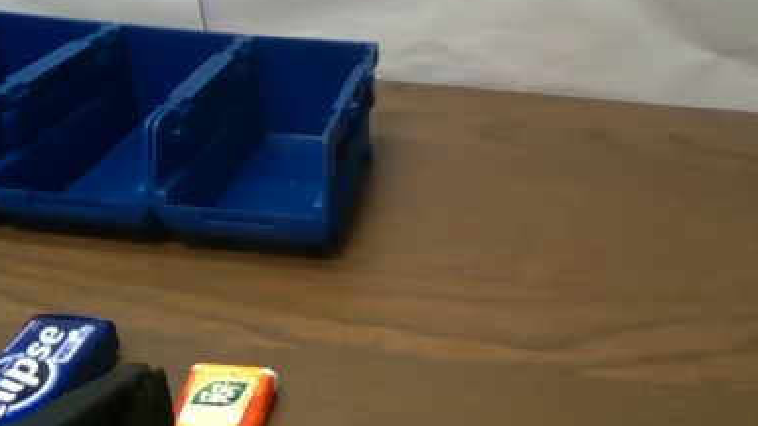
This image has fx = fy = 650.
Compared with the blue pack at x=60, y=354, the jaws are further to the right in the image.
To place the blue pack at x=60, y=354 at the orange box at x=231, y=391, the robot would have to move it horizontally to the right in the image.
